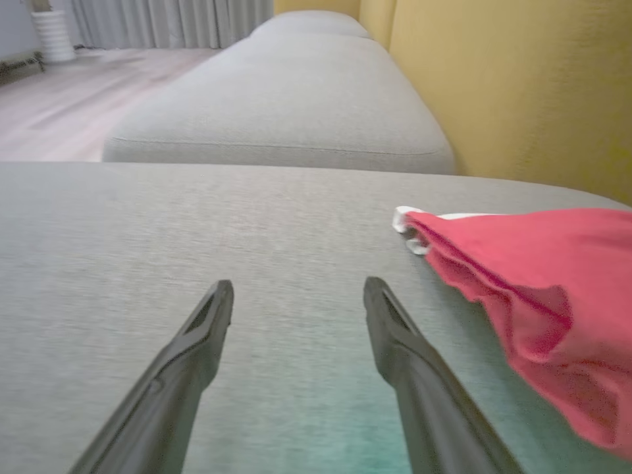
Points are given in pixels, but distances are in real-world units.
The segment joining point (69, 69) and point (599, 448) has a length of 330 cm.
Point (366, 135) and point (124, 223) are 36 cm apart.
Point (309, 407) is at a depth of 12 cm.
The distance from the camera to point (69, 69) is 238 cm.
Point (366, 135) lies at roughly 48 cm from the camera.
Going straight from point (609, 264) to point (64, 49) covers 359 cm.
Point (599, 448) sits 12 cm from the camera.
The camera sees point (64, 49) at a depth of 255 cm.
